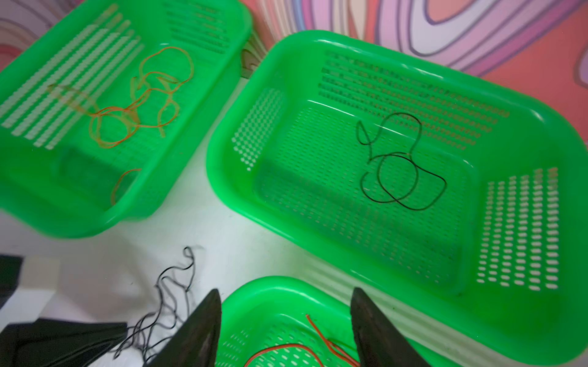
<question>How far ahead along the tool axis is the green perforated plastic basket at pixel column 266, row 319 from the TCP?</question>
<answer>8.3 centimeters</answer>
<question>State the lateral offset of the green perforated plastic basket at pixel column 266, row 319 with respect to the gripper tips.</question>
<answer>1.6 centimeters left</answer>
<question>What's the image-vertical offset of the green perforated plastic basket at pixel column 266, row 319 from the gripper's line in the wrist camera?</question>
<answer>15.0 centimeters down</answer>
